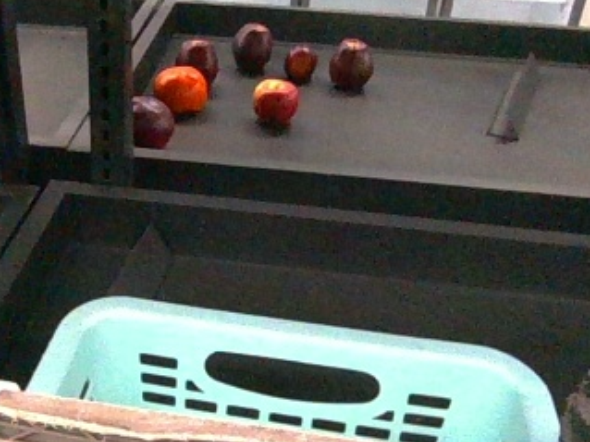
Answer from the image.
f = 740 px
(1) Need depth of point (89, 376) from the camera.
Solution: 451 mm.
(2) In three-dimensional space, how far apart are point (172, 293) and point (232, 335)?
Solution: 345 mm.
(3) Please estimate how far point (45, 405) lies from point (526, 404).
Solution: 270 mm.
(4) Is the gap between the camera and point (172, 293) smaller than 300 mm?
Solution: No.
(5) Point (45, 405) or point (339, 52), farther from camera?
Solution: Point (339, 52).
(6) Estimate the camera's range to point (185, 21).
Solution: 1581 mm.
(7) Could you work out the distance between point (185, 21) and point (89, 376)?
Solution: 1252 mm.
